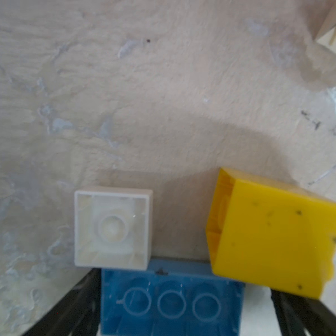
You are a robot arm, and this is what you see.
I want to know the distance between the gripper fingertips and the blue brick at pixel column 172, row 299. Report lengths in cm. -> Approximately 1.4 cm.
